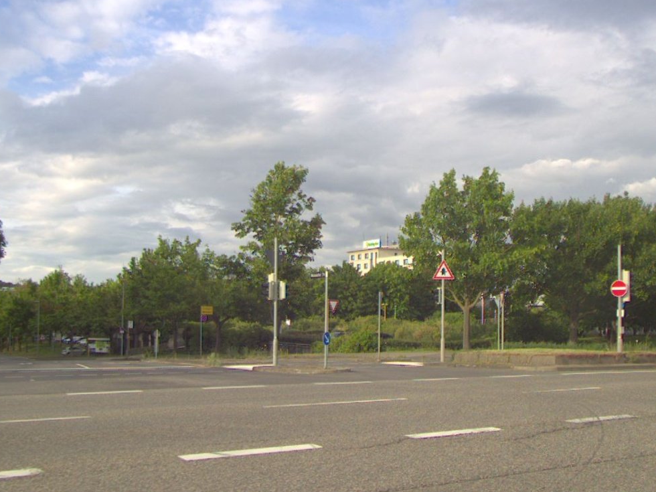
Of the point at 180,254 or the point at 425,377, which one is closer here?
the point at 425,377

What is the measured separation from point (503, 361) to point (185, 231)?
49.0 metres

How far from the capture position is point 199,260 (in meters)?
54.3

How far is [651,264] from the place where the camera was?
1631 inches

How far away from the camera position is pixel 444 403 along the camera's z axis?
1081 cm

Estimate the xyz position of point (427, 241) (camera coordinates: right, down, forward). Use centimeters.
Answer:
(599, -23, 4059)

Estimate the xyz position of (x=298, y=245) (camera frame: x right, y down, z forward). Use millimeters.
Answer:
(-2204, -31, 48401)

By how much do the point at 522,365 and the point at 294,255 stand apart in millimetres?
27335

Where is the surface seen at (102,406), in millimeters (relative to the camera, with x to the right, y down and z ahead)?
(-3478, 2376, 9862)

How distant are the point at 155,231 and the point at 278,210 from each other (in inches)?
839

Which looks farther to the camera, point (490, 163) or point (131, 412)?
point (490, 163)

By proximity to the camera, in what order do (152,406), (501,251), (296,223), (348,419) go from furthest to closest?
(296,223)
(501,251)
(152,406)
(348,419)

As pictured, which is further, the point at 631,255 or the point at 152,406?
the point at 631,255

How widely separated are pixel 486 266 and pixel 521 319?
45.7ft

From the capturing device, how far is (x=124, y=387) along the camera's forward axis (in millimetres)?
12908

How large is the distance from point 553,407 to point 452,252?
28038 mm

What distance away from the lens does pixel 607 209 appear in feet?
157

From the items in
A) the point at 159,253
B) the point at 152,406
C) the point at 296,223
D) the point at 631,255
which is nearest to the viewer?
the point at 152,406

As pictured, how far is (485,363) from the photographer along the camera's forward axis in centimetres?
2212

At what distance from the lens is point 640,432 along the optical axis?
318 inches

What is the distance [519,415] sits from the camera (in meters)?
9.67

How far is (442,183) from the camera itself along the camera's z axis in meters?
41.0

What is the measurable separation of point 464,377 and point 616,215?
32.8 meters
